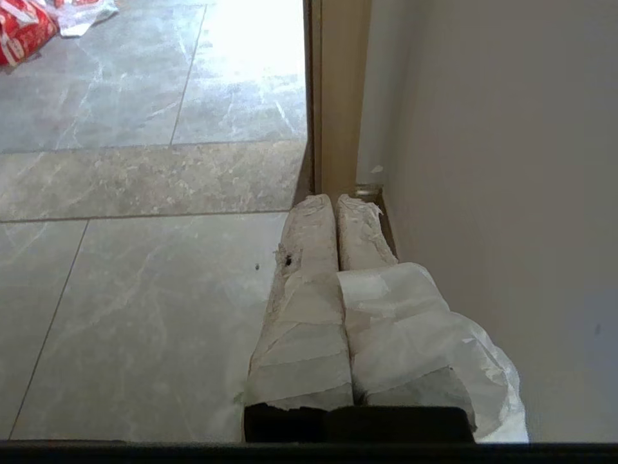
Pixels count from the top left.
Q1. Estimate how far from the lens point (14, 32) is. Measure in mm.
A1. 1296 millimetres or so.

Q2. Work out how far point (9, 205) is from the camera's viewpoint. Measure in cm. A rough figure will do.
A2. 99 centimetres.

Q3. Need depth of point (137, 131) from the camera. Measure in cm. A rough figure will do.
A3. About 115 centimetres.

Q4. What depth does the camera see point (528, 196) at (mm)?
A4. The camera is 346 millimetres from point (528, 196).

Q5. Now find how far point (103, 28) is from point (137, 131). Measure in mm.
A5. Around 656 millimetres.

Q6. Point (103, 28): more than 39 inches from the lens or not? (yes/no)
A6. Yes.

